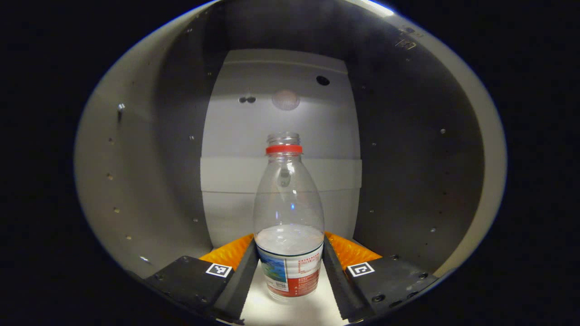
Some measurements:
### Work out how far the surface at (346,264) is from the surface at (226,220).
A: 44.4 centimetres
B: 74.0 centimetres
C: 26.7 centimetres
C

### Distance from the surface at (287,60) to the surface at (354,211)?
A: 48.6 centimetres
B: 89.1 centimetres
A

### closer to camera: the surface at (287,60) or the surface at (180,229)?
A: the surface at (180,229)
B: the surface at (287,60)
A

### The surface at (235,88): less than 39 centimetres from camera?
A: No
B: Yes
B

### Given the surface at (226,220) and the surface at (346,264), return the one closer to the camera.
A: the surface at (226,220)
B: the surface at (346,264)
B

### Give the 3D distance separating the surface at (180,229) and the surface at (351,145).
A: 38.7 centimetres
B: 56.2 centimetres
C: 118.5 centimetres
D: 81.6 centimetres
A

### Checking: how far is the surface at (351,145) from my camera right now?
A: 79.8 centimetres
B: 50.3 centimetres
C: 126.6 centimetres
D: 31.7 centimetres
D

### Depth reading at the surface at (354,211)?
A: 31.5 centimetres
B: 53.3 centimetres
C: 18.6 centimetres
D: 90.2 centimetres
A

